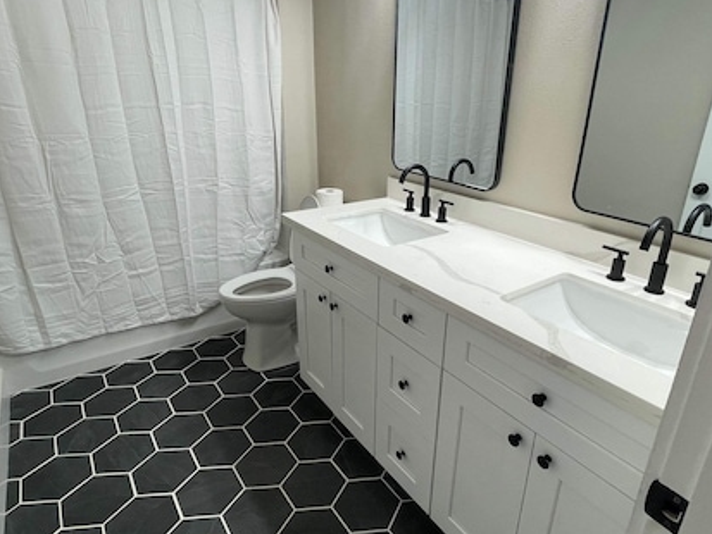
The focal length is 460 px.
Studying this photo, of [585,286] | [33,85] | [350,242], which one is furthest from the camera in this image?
[33,85]

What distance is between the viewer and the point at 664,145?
1.15 m

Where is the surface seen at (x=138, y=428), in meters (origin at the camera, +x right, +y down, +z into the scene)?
(-0.88, 0.66, 1.94)

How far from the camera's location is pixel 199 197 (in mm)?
2324

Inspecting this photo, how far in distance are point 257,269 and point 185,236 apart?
453 millimetres

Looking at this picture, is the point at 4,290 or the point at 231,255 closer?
the point at 4,290

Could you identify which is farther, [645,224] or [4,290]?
[4,290]

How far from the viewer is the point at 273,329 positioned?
2.27m

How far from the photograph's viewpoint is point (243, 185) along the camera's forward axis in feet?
7.96

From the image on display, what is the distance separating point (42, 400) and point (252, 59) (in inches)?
72.3

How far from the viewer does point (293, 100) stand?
2446 mm

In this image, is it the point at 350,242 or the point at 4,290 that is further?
the point at 4,290

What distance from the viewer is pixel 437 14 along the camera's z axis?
1.73 meters

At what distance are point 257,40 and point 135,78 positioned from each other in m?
0.60

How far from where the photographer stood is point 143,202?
2.18m

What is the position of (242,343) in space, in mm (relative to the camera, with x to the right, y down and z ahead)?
(-612, 415, 2548)

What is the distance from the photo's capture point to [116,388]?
2.20 m

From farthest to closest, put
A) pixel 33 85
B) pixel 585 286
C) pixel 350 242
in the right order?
pixel 33 85 → pixel 350 242 → pixel 585 286

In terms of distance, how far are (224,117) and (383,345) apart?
1.46 m

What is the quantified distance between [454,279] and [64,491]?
5.05 ft

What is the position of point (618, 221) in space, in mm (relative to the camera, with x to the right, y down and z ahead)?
(760, -133, 1275)

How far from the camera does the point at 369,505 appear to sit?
5.13ft

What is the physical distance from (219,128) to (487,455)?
1.88m
